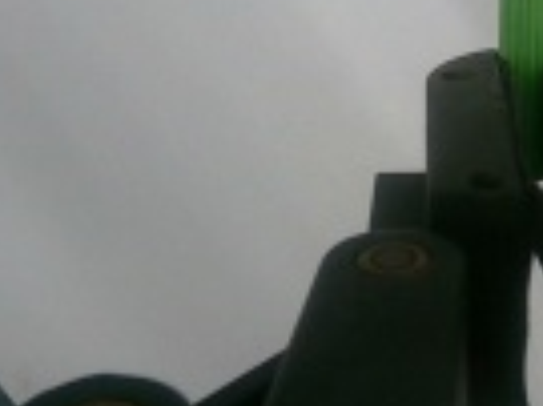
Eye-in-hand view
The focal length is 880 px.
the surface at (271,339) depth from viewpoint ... 27.6 centimeters.
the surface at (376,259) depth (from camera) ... 7.7 centimeters.
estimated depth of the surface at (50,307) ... 28.7 centimeters.
